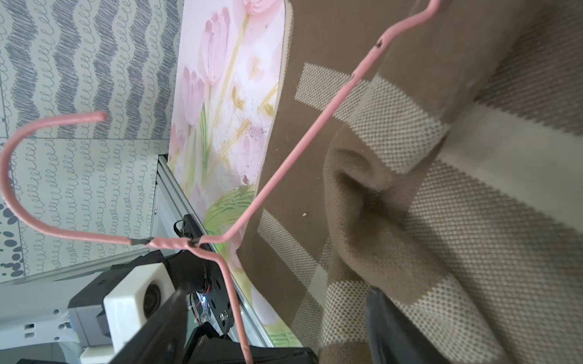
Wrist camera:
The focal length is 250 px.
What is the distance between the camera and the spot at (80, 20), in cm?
38.1 centimeters.
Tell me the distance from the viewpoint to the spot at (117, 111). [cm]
Somewhere near 48.4 centimeters.
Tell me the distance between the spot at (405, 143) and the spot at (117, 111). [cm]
Around 56.5 centimeters, point to point.
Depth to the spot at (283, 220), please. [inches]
Close to 10.0 inches.
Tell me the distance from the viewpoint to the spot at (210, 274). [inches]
The spot at (210, 274) sits about 15.8 inches away.
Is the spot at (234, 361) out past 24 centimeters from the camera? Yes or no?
No
